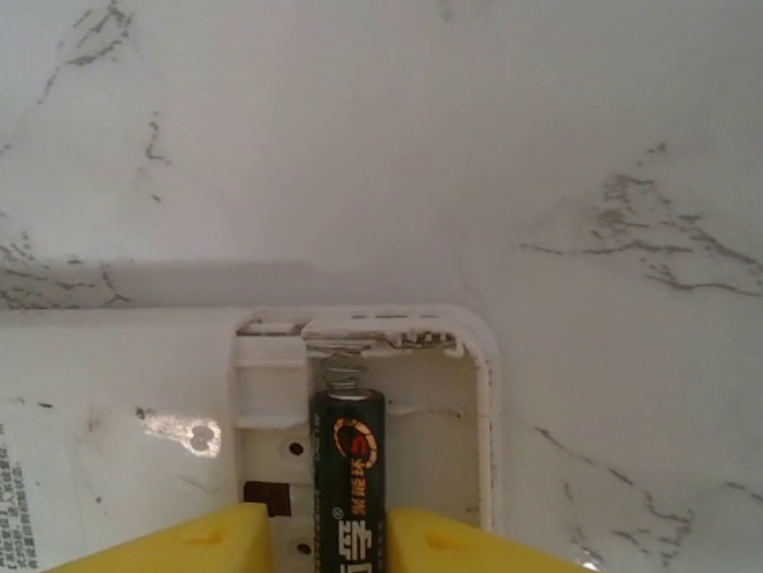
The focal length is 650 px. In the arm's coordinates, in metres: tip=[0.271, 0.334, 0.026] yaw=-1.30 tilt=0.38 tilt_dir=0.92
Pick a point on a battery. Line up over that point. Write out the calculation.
Battery: pixel (349, 496)
Spot straight below the gripper: (326, 537)
Error right in the image: about 0.005 m
Error up in the image: about 0.009 m
Image right, in the arm's axes = (cos(yaw), sin(yaw)) = (cos(-1.30), sin(-1.30)) = (0.267, -0.964)
Image up, in the arm's axes = (-sin(yaw), cos(yaw)) = (0.964, 0.267)
Move = error right * image right + error up * image up = 0.005 * (0.267, -0.964) + 0.009 * (0.964, 0.267) = (0.010, -0.002) m
Goal = tip + move = (0.271, 0.334) + (0.010, -0.002) = (0.281, 0.332) m
Distance to move = sqrt(0.010^2 + (-0.002)^2) = 0.010 m
Already lined up (within 0.02 m)? 0.010 < 0.02, so yes
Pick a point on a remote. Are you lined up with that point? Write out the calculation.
Remote: pixel (45, 431)
Spot straight below the gripper: (326, 537)
Error right in the image: about -0.043 m
Error up in the image: about 0.013 m
Image right, in the arm's axes = (cos(yaw), sin(yaw)) = (cos(-1.30), sin(-1.30)) = (0.267, -0.964)
Image up, in the arm's axes = (-sin(yaw), cos(yaw)) = (0.964, 0.267)
Move = error right * image right + error up * image up = -0.043 * (0.267, -0.964) + 0.013 * (0.964, 0.267) = (0.001, 0.045) m
Goal = tip + move = (0.271, 0.334) + (0.001, 0.045) = (0.272, 0.379) m
Distance to move = sqrt(0.001^2 + 0.045^2) = 0.045 m
Lined up (within 0.02 m)? 0.045 >= 0.02, so no
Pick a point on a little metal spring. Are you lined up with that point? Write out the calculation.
Little metal spring: pixel (346, 365)
Spot straight below the gripper: (326, 537)
Error right in the image: about 0.001 m
Error up in the image: about 0.023 m
Image right, in the arm's axes = (cos(yaw), sin(yaw)) = (cos(-1.30), sin(-1.30)) = (0.267, -0.964)
Image up, in the arm's axes = (-sin(yaw), cos(yaw)) = (0.964, 0.267)
Move = error right * image right + error up * image up = 0.001 * (0.267, -0.964) + 0.023 * (0.964, 0.267) = (0.022, 0.005) m
Goal = tip + move = (0.271, 0.334) + (0.022, 0.005) = (0.293, 0.339) m
Distance to move = sqrt(0.022^2 + 0.005^2) = 0.023 m
Lined up (within 0.02 m)? 0.023 >= 0.02, so no
